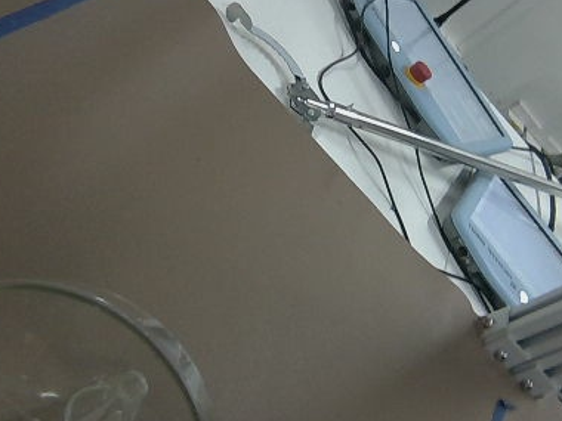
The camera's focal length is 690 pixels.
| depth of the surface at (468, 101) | 997 millimetres |
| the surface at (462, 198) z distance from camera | 831 millimetres |
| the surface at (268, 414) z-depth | 353 millimetres |
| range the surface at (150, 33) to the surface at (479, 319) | 326 millimetres |
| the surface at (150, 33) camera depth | 439 millimetres |
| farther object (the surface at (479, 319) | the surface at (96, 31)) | the surface at (479, 319) |
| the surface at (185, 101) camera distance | 429 millimetres |
